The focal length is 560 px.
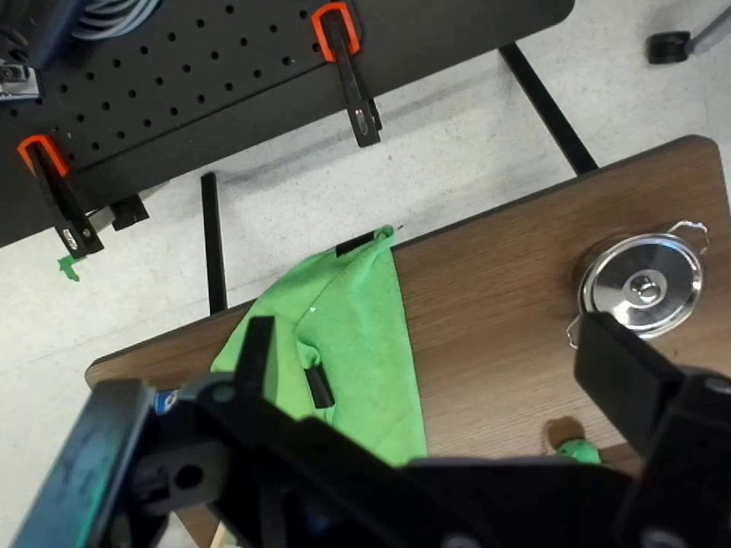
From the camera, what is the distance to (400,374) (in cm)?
55.7

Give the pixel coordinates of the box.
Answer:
(218, 536)

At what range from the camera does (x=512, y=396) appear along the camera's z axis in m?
0.569

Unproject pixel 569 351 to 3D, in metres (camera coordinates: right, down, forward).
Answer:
(0.194, 0.074, 0.546)

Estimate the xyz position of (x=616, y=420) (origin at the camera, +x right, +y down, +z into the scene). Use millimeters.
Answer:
(63, 37, 145)

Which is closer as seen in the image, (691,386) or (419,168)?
(691,386)

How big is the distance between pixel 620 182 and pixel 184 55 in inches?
14.61

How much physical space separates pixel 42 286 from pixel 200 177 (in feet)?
1.605

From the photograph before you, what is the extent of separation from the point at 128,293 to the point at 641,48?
120.7 centimetres

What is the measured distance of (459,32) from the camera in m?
0.440

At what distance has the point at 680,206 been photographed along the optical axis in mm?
485

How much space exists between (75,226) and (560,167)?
0.977 m

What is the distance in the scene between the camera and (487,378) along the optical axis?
0.561 meters

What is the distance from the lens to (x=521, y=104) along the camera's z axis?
112.1 centimetres

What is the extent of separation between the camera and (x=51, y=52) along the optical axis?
16.64 inches

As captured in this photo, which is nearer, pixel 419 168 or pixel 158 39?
pixel 158 39

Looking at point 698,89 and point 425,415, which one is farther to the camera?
point 698,89

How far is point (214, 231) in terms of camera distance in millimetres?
1095
